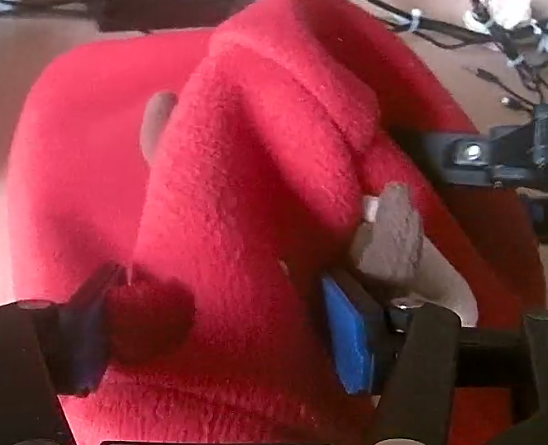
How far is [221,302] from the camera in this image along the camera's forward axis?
0.14m

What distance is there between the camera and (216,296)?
14.3cm

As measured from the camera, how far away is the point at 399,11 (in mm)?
508

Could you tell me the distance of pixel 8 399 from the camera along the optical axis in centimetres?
7.4

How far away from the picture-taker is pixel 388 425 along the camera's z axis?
73 millimetres

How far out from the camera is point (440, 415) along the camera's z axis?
2.94 inches

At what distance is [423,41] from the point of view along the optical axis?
21.50 inches

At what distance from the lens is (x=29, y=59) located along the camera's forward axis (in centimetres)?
37.6

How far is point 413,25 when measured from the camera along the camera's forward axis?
1.726 ft
